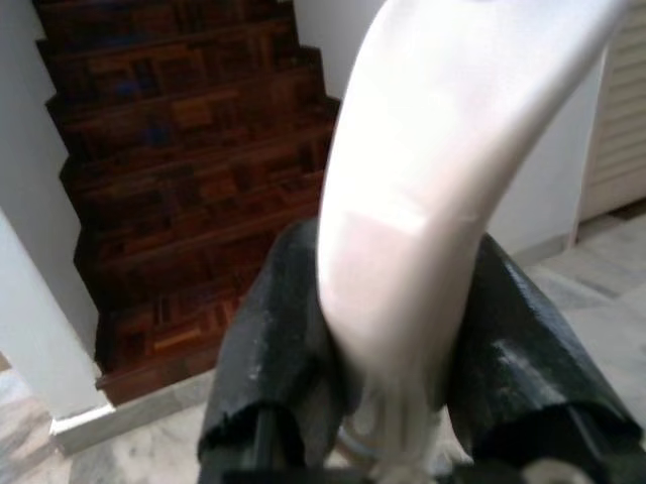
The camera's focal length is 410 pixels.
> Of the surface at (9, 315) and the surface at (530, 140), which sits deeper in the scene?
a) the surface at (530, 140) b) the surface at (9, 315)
b)
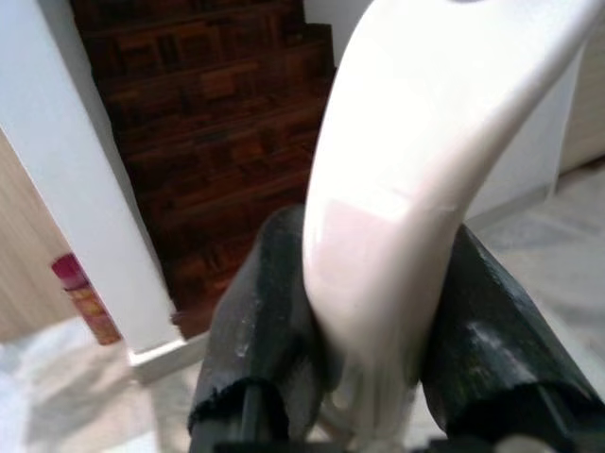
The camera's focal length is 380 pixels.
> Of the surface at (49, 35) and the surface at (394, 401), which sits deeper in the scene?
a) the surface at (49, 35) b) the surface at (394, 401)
a)
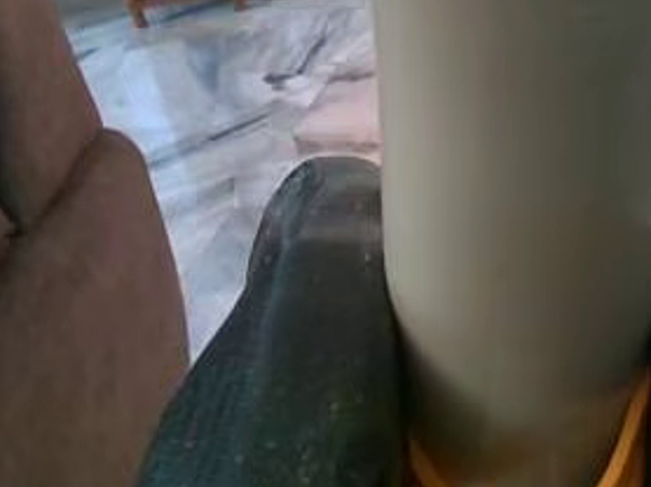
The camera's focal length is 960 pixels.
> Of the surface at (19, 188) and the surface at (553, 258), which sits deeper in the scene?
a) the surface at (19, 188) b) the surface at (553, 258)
a)
